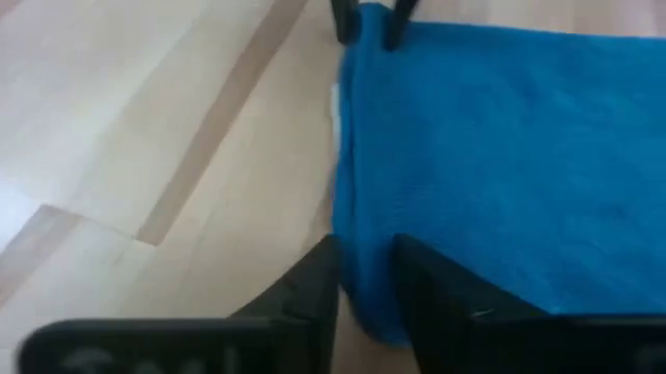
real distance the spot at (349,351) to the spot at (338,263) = 2.8 cm
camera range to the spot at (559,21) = 17.6 cm
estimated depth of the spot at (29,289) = 9.6 cm
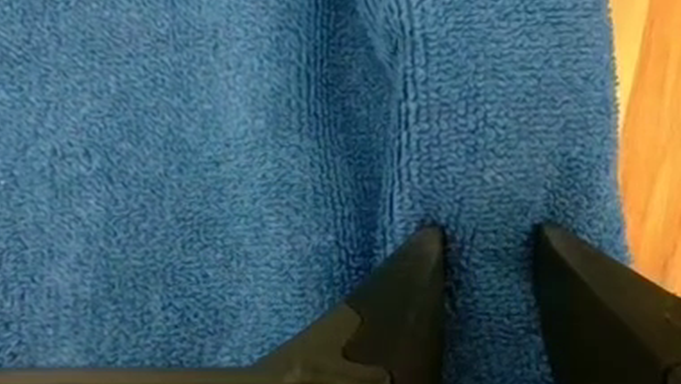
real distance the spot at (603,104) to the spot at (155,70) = 9.0 cm
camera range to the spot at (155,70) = 12.4 cm
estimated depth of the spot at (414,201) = 10.4 cm
